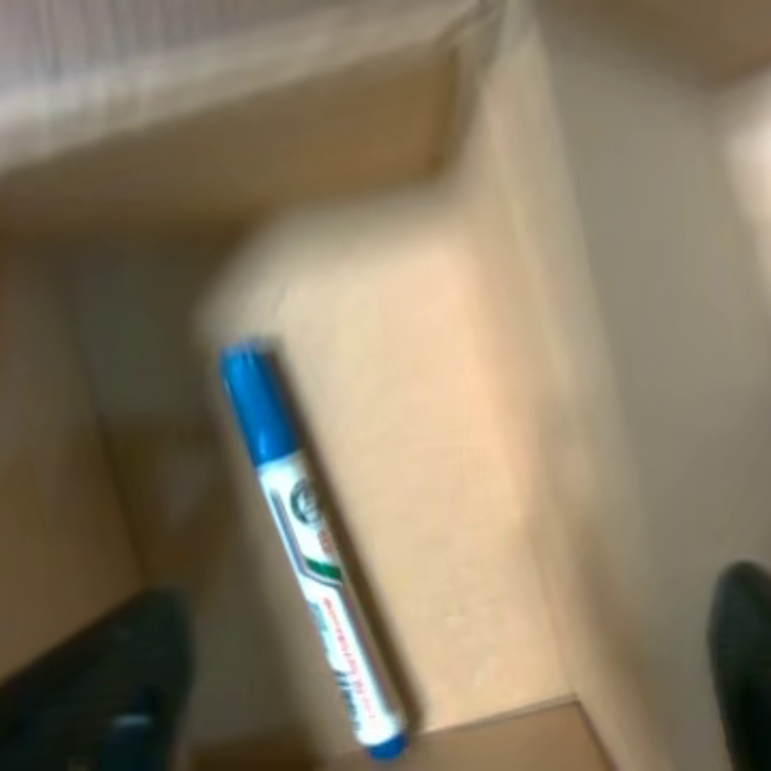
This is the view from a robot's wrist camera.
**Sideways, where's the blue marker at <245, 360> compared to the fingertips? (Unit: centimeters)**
6.5 cm to the left or so.

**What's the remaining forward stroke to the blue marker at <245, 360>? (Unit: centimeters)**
About 14.2 cm along the axis.

